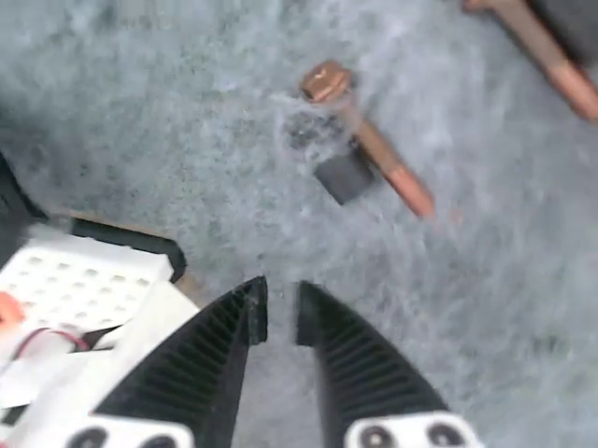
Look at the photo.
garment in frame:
No
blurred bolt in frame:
Yes
